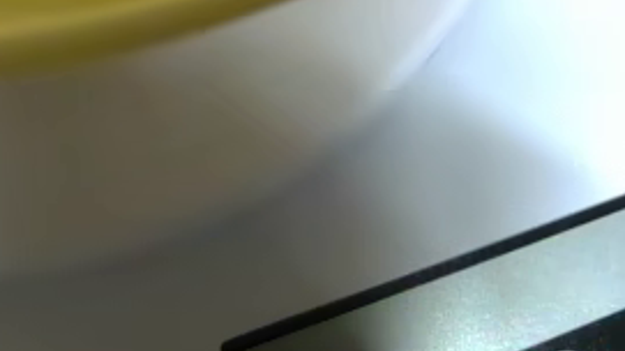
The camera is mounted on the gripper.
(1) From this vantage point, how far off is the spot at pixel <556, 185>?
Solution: Around 3.9 in.
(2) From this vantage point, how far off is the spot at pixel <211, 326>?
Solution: Around 3.6 in.
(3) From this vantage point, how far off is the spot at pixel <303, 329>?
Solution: Around 3.7 in.
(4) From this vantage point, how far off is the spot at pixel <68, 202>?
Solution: Around 3.5 in.
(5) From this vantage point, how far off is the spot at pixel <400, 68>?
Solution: Around 3.8 in.
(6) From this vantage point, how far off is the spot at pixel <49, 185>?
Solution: Around 3.4 in.
